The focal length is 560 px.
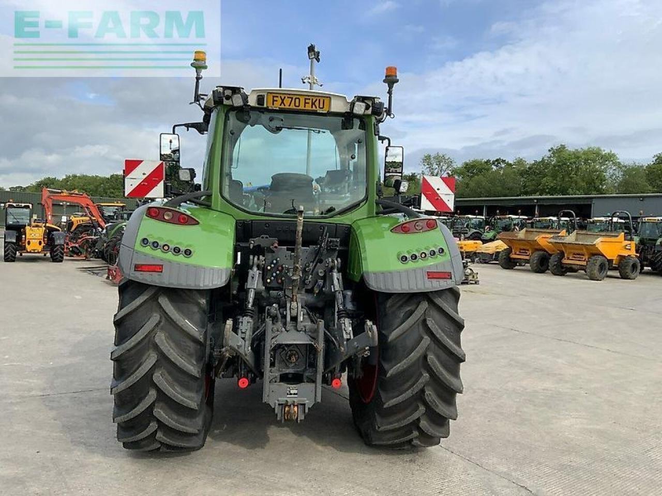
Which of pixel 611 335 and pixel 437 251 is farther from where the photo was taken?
pixel 611 335

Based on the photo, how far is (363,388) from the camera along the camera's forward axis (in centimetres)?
412

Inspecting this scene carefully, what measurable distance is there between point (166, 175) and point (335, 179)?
5.33 ft

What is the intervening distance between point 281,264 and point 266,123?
114 centimetres

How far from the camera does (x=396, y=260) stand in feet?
11.8

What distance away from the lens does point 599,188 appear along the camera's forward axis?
209 feet

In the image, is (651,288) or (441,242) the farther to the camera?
(651,288)

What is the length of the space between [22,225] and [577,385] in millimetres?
19002

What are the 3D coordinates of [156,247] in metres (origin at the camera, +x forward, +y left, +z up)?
(3.40, 1.07, 0.00)

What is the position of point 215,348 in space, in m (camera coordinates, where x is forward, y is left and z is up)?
(3.68, 0.76, -0.67)

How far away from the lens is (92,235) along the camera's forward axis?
20.6 metres

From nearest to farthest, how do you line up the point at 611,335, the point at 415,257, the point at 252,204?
the point at 415,257
the point at 252,204
the point at 611,335

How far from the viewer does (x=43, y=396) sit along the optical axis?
4.82 metres

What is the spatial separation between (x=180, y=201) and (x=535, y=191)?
71.1 m

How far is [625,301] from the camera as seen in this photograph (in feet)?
42.7

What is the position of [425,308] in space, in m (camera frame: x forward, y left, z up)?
(3.58, -0.61, -0.39)

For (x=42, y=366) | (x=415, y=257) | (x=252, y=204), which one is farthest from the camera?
(x=42, y=366)

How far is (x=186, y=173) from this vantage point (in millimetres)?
4723

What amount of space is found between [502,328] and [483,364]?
2619mm

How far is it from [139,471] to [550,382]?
4.29m

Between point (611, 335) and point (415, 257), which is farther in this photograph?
point (611, 335)

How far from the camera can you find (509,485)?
3.45 meters

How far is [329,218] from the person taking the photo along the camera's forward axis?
4266 millimetres
